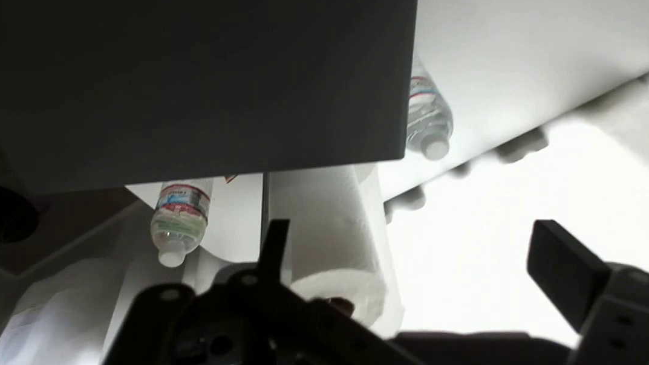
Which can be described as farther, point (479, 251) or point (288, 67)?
point (479, 251)

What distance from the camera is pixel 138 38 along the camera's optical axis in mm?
329

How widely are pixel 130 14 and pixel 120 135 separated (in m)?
0.11

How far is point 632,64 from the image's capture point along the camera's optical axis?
2.014 feet

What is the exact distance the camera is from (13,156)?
38.4 centimetres

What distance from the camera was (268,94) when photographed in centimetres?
36.8

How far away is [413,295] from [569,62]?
394 mm

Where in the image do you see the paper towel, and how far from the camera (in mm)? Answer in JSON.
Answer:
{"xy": [326, 224], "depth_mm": 450}

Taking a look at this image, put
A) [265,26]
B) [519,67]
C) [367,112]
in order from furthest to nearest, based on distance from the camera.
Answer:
[519,67]
[367,112]
[265,26]

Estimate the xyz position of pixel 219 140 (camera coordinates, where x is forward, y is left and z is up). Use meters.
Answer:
(0.394, 0.093, 0.037)

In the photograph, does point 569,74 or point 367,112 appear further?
point 569,74

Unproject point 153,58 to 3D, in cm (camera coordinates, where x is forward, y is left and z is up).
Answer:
(34.0, 13.0, 9.5)

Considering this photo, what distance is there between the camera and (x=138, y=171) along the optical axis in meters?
0.41

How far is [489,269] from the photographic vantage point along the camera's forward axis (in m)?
0.62

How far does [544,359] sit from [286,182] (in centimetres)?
44.0

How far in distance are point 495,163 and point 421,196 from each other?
12.8 centimetres

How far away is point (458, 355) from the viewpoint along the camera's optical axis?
90mm

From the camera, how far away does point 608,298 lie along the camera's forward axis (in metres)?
0.10
